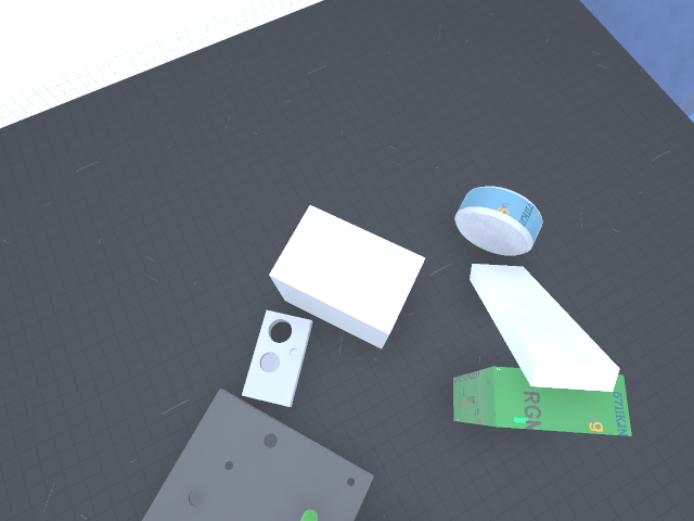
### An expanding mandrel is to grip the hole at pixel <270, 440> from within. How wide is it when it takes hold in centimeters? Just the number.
1.3

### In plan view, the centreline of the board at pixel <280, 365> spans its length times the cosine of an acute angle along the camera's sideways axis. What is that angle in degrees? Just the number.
77

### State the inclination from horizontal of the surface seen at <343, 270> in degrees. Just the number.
0

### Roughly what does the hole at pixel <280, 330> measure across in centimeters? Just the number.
2.5

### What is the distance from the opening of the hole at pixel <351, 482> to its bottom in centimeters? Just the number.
0.9

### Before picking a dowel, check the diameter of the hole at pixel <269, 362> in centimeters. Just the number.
2.1

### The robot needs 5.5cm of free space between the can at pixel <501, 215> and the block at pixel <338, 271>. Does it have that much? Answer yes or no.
yes

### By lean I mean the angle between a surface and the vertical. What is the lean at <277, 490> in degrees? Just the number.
90

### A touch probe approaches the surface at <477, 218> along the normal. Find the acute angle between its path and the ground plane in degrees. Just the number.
1

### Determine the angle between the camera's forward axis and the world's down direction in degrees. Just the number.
19

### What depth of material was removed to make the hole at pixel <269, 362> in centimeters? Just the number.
0.7

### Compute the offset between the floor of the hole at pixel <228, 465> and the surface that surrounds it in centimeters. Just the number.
0.5

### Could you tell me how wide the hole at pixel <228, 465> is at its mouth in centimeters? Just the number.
0.8

